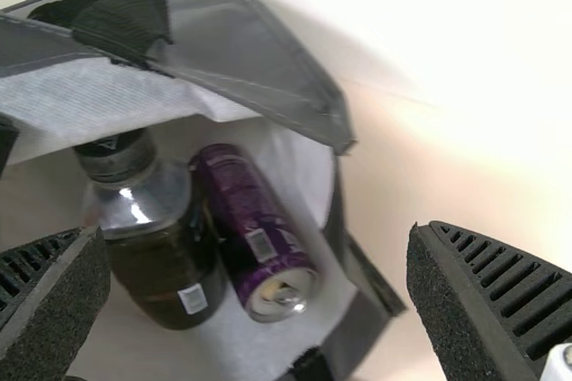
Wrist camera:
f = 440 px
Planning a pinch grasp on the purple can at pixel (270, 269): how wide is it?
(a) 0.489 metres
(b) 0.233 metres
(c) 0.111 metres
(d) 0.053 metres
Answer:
d
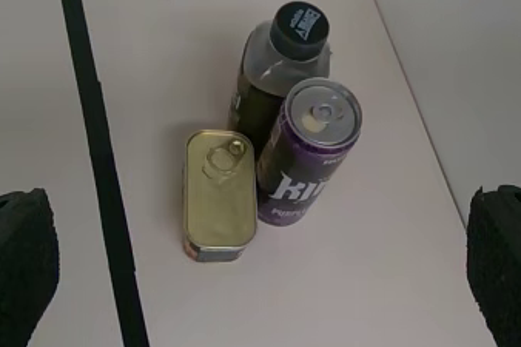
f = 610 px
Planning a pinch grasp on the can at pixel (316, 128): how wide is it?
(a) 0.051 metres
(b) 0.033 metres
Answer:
a
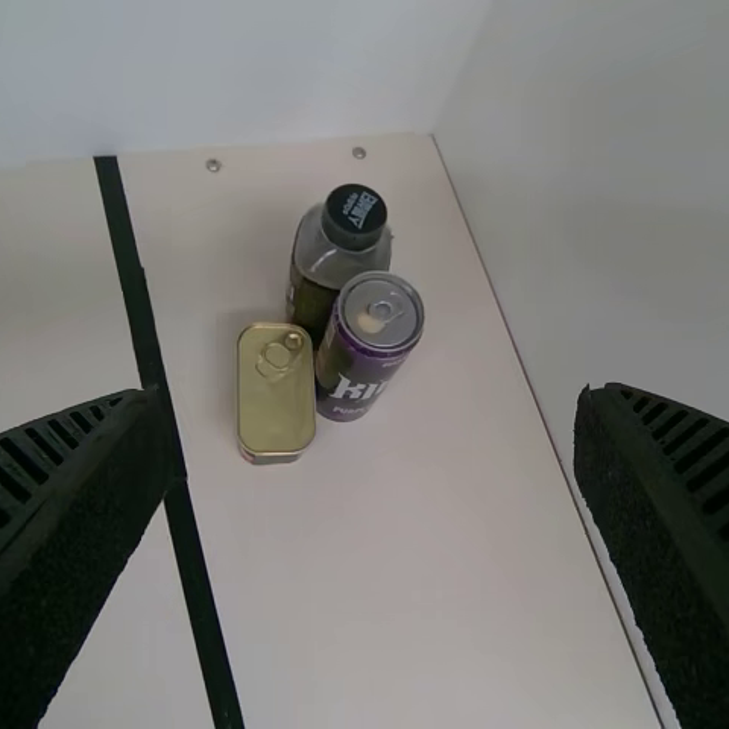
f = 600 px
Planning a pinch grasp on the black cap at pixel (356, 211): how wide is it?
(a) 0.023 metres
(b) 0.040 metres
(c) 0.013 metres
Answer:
b
